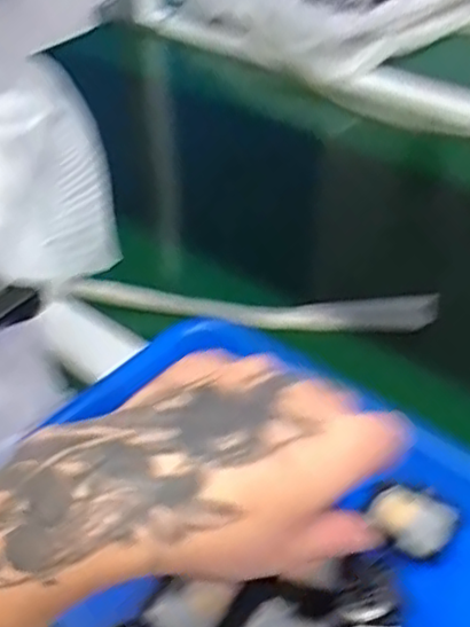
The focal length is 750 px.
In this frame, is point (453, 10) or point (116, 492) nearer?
point (116, 492)

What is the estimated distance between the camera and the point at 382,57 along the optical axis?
2.502 feet

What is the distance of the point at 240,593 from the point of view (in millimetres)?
333

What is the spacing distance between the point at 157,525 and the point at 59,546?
0.095 ft

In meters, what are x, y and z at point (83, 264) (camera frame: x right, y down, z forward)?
(-0.064, -0.020, 0.314)

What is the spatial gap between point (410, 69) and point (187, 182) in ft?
1.225

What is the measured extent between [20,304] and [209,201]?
77.3 centimetres

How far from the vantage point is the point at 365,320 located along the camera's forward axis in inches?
19.45

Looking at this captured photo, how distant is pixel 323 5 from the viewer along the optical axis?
2.621 ft

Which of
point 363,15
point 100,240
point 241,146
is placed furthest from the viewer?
point 241,146

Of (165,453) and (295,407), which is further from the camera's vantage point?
(295,407)

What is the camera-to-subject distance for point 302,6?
2.652 feet

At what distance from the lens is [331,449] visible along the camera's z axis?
25.3 cm

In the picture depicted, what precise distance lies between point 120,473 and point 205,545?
3.5 cm

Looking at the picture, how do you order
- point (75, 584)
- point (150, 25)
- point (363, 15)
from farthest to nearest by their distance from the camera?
point (150, 25) → point (363, 15) → point (75, 584)

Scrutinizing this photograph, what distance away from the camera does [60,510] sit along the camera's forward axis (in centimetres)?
21.4

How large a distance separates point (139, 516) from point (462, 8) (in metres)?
0.758

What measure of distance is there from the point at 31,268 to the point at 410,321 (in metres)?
0.253

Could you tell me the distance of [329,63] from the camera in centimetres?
75.1

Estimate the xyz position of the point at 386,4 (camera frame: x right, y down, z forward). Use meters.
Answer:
(0.151, -0.308, 0.775)

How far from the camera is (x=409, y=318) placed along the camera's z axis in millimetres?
487

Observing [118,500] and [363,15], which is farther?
[363,15]

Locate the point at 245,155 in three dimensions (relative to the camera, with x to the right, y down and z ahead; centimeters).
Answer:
(1.4, -21.7, 104.8)
